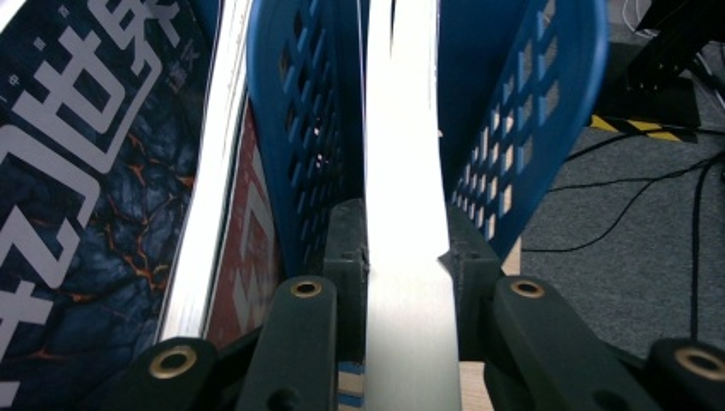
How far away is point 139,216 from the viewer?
16.3cm

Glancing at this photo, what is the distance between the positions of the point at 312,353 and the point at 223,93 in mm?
71

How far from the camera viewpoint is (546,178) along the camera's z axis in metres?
0.105

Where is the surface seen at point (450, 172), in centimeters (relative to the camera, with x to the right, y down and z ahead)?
(6.5, -2.4, 27.0)

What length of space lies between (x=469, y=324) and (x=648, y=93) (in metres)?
1.396

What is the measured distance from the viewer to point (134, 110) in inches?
6.03

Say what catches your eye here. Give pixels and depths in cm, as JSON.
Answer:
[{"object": "blue lattice walls", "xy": [532, 112], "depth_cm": 12.3}]

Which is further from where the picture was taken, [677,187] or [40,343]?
[677,187]

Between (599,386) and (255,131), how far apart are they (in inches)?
3.77

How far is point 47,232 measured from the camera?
120 mm

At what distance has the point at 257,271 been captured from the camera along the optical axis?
4.24 inches

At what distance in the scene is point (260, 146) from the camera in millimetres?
111

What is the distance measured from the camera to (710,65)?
3.745 ft

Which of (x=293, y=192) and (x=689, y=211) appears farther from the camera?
(x=689, y=211)

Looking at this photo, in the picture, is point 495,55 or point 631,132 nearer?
point 495,55

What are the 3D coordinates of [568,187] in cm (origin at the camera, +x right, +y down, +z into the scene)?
(57.9, -4.9, 103.4)

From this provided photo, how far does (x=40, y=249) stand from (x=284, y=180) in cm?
8.0

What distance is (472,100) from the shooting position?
0.204m
